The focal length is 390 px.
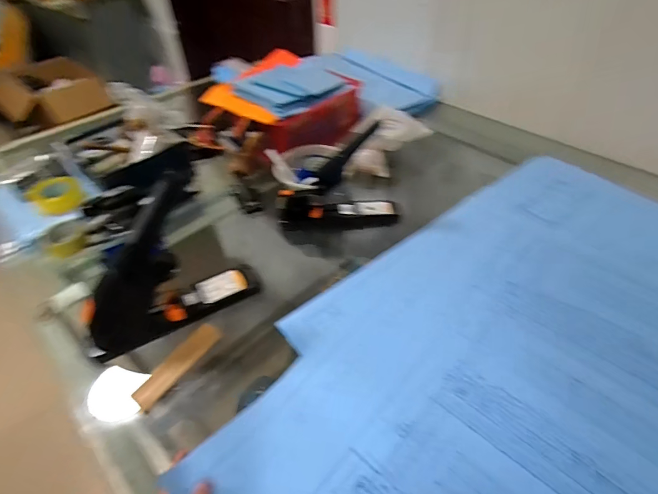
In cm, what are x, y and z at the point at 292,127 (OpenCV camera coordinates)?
(-10.1, -32.7, 105.0)

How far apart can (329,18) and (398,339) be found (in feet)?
4.693

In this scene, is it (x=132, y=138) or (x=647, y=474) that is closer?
(x=647, y=474)

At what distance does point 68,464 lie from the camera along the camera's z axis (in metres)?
1.382

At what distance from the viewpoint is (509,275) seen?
794 millimetres

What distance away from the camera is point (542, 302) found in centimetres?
73.5

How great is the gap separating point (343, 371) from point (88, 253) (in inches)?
27.51

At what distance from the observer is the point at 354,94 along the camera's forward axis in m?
1.195

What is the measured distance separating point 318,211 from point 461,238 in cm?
34.2

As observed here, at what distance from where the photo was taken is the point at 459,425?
0.586m

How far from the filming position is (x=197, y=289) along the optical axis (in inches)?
31.11

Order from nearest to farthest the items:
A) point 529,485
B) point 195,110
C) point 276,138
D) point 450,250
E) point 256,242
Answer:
1. point 529,485
2. point 450,250
3. point 276,138
4. point 195,110
5. point 256,242

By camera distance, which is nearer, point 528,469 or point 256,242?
point 528,469

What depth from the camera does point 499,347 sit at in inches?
26.68

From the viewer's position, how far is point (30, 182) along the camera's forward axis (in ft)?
3.824

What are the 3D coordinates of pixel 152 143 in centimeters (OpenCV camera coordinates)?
(-50.3, -29.4, 109.7)

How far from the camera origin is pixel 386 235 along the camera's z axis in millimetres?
1635

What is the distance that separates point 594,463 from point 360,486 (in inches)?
13.09

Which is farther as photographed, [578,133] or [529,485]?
[578,133]

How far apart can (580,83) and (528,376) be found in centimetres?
98.9

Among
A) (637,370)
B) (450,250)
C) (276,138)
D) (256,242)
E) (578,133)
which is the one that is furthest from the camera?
(256,242)

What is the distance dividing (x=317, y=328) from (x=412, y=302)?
19.9 centimetres

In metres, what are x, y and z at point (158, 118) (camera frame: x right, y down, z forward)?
(-0.509, -0.383, 1.146)
